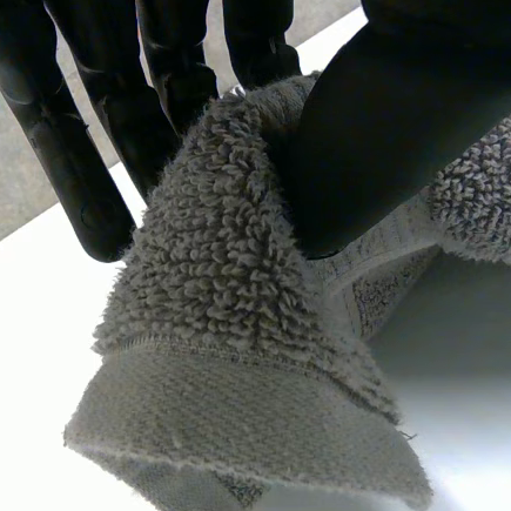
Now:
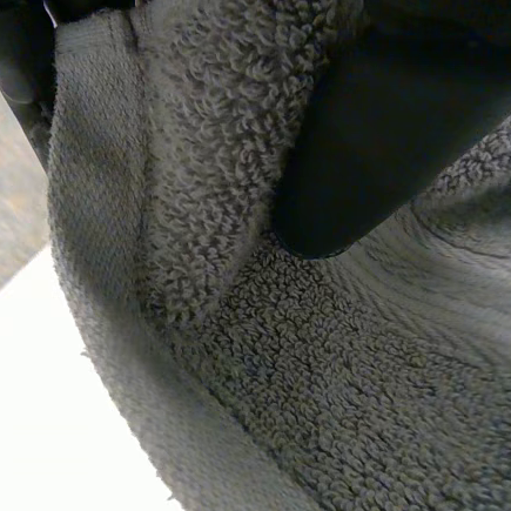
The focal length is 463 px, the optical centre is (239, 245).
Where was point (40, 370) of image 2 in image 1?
[33, 299]
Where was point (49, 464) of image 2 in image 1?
[34, 355]
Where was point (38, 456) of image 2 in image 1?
[26, 351]
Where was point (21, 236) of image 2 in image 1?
[28, 197]
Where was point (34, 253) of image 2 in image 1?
[36, 213]
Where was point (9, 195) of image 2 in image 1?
[25, 162]
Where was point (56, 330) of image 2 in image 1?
[49, 274]
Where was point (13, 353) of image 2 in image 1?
[12, 285]
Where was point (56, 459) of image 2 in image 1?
[40, 353]
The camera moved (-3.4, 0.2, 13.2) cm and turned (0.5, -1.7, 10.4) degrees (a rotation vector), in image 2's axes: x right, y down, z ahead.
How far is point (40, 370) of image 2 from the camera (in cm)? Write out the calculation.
Match in image 1: (33, 299)
Lens distortion: small
Without the rotation = (33, 299) rotated by (-0.5, 1.7, -10.4) degrees = (62, 337)
Parallax in y = 337 − 370 = -33 px
Pixels from centre = 337 − 245 = 92 px
Depth = (focal length × move down − pixels from centre × move ahead) ÷ parallax = (463 × 0.2 − 92 × 13.2) ÷ (-33) = (92.6 − 1214.4) ÷ (-33) = -1121.8 ÷ (-33) = 34.0 cm
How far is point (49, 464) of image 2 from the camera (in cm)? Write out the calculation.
Match in image 1: (34, 355)
Lens distortion: small
Without the rotation = (34, 355) rotated by (-0.5, 1.7, -10.4) degrees = (73, 392)
Parallax in y = 392 − 464 = -72 px
Pixels from centre = 392 − 245 = 147 px
Depth = (focal length × move down − pixels from centre × move ahead) ÷ parallax = (463 × 0.2 − 147 × 13.2) ÷ (-72) = (92.6 − 1940.4) ÷ (-72) = -1847.8 ÷ (-72) = 25.7 cm
